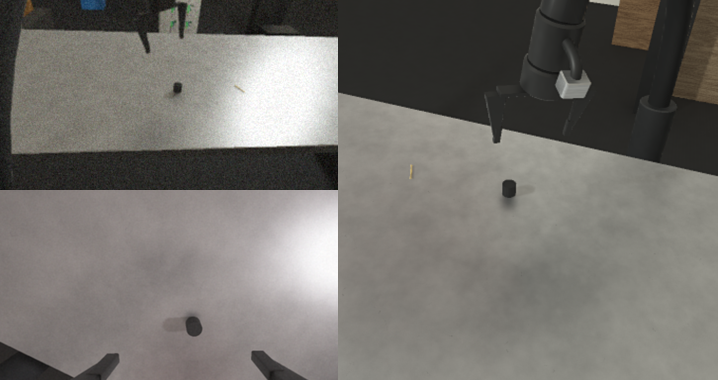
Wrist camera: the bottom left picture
- left shift needed to align gripper with the cap?
- No.
- Estimate how much forward motion is left before the fingertips come level with the cap. Use cm. Answer in a sentence.
- Depth-wise, along the approach, the cap lies in front of the fingers by 11.5 centimetres.
